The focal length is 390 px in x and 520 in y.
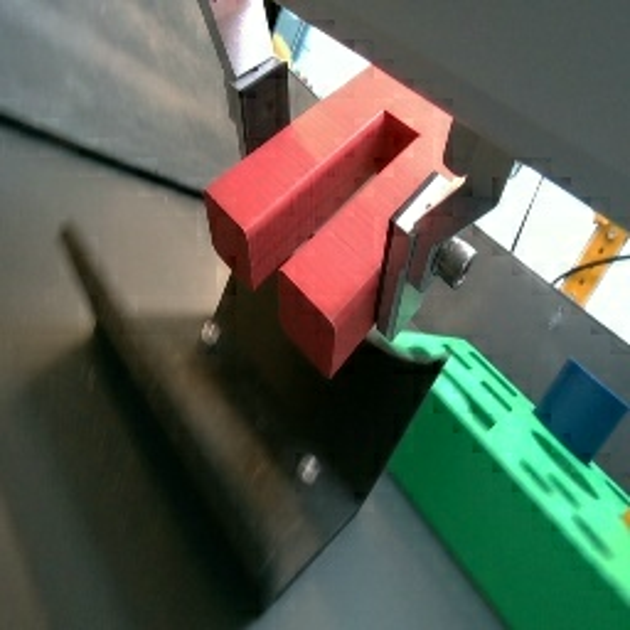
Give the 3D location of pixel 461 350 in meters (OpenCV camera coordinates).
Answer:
(0.146, 0.025, 0.364)

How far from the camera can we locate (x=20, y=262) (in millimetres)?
176

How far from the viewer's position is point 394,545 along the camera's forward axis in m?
0.191

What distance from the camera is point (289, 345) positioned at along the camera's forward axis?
0.206 meters

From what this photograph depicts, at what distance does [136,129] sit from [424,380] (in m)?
0.306

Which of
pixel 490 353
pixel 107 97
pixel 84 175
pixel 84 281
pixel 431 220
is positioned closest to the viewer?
pixel 431 220

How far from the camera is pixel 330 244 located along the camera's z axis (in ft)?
0.418

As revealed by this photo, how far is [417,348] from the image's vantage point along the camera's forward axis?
27.4 centimetres

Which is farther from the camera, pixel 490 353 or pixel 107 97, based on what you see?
pixel 490 353

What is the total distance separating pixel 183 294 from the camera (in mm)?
244

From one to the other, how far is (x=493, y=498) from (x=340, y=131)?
0.531 ft

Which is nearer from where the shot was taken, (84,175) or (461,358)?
(84,175)

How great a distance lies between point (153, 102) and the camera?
364 millimetres

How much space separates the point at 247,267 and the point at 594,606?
19.6cm

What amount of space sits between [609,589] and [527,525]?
35mm

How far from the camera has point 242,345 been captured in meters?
0.223

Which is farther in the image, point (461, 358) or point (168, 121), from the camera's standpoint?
point (168, 121)

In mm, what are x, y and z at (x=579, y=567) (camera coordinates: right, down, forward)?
(129, 90, 180)

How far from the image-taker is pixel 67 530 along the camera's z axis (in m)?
0.109

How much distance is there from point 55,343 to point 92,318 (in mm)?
24

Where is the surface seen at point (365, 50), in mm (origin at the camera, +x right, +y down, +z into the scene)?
(12, -40, 78)

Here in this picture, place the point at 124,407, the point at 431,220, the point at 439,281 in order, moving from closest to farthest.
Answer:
the point at 431,220
the point at 124,407
the point at 439,281

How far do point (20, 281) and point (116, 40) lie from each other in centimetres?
24.6
